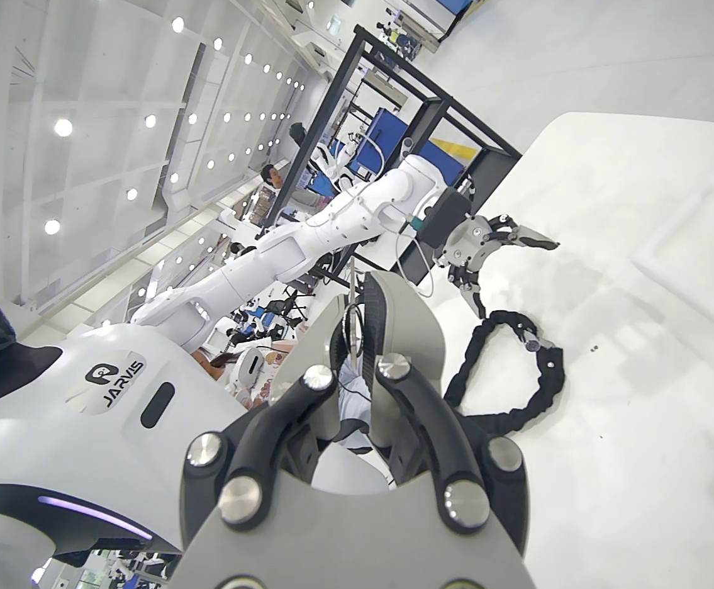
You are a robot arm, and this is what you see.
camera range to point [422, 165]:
46.6 cm
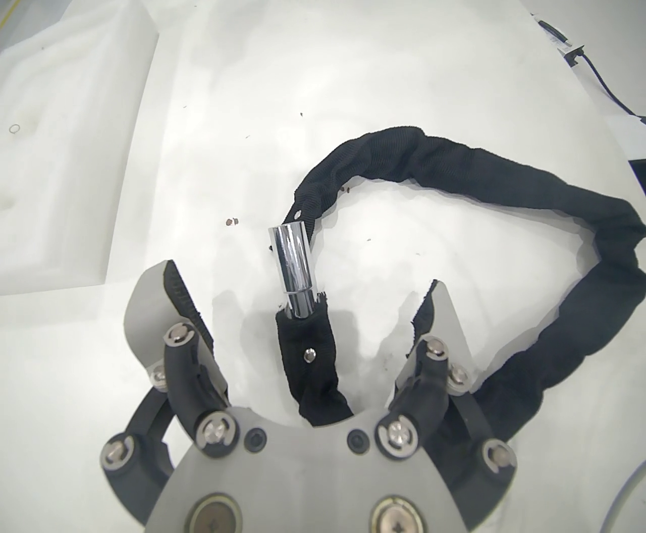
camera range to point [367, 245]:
15.7 cm
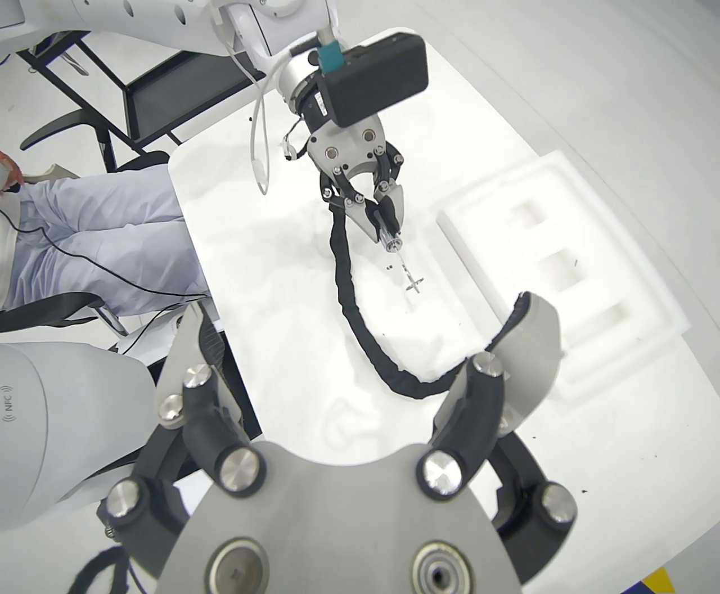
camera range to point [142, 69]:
175.1 cm
